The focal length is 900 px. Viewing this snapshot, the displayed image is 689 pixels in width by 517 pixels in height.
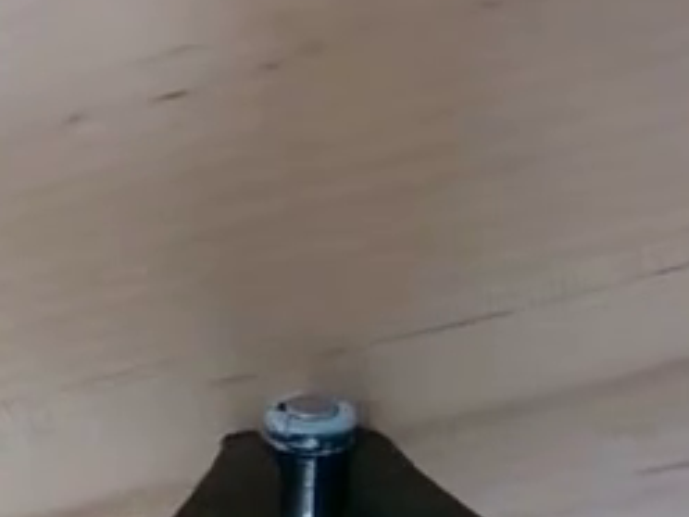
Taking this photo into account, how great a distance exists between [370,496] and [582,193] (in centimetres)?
3.7

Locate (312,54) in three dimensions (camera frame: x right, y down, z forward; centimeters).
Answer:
(-0.4, -2.0, 9.0)

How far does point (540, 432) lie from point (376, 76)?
43 millimetres

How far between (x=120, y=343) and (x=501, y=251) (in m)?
0.042

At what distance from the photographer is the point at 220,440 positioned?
0.102 metres

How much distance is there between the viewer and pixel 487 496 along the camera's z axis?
0.347ft

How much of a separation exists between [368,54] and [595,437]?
0.161ft

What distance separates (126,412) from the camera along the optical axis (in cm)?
10.1

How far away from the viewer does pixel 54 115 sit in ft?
0.295

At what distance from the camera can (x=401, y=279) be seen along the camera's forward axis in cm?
9.7

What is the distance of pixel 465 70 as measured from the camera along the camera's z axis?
9.1 cm

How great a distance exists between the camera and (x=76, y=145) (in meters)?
0.091

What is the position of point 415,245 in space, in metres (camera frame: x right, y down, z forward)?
(0.007, -0.001, 0.096)

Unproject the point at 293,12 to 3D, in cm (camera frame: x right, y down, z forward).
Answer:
(-0.5, -2.3, 8.8)

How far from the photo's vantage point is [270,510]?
86mm

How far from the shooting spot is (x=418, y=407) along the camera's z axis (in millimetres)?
102

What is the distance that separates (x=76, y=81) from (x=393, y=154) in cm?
3.3

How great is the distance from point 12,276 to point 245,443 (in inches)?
1.29
